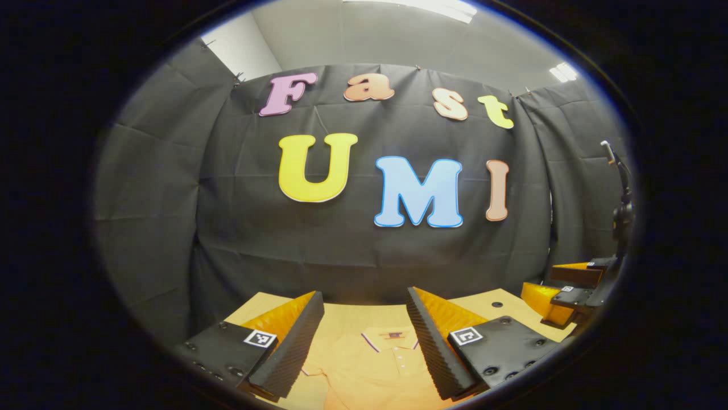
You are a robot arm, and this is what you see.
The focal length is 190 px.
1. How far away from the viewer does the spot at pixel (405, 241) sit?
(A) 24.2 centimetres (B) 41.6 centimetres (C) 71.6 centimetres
C
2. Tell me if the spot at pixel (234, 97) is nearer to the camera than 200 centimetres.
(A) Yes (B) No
A
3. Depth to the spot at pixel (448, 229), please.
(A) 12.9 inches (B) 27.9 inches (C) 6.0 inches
B
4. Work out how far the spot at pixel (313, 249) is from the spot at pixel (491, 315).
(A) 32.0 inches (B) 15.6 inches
A
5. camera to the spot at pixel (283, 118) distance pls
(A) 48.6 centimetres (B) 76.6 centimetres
B
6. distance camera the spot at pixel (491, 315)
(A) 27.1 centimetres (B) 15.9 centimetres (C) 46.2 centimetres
C
